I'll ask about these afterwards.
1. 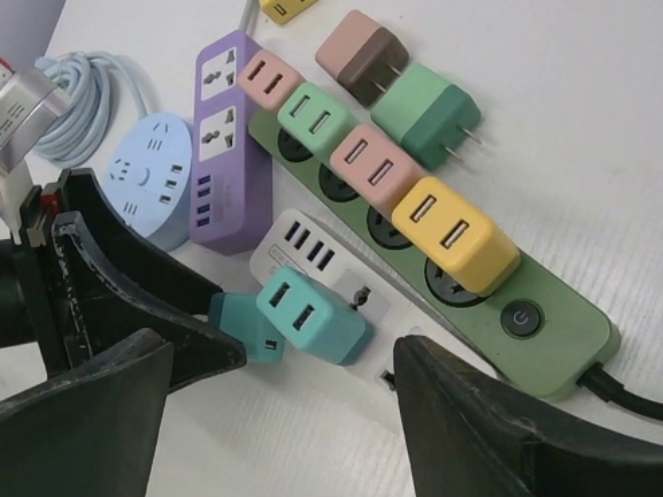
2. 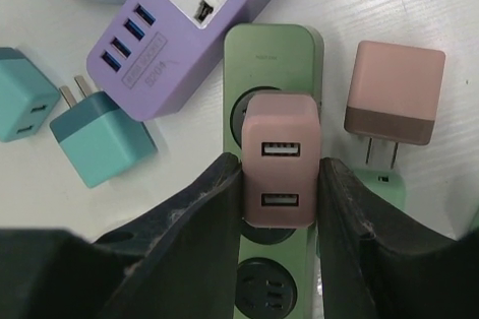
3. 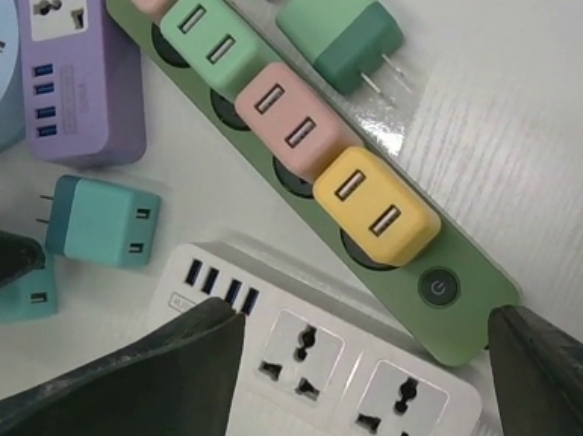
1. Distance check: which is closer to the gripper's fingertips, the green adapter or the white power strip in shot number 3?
the white power strip
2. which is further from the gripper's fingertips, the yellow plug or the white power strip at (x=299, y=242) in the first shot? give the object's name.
the white power strip
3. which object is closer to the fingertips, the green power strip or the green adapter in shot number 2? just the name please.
the green power strip
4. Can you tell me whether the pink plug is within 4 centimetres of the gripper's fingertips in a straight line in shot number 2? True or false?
true
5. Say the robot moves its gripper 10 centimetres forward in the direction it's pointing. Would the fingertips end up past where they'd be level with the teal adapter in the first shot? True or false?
true
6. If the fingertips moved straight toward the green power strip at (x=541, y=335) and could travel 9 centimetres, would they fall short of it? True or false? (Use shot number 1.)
true
